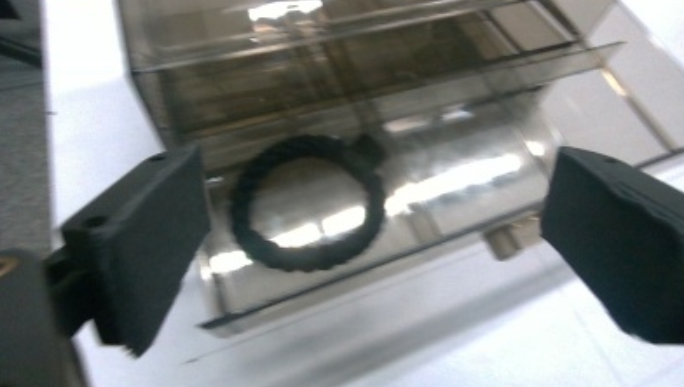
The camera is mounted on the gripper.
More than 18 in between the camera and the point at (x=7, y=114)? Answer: Yes.
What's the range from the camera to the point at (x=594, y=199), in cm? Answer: Close to 8 cm.
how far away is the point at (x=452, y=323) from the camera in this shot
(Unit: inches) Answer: Close to 8 in.
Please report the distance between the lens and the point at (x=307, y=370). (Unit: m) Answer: Its depth is about 0.18 m.
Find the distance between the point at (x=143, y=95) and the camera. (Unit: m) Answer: It's roughly 0.14 m from the lens.
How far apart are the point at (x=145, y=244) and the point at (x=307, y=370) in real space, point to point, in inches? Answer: I get 5 in.
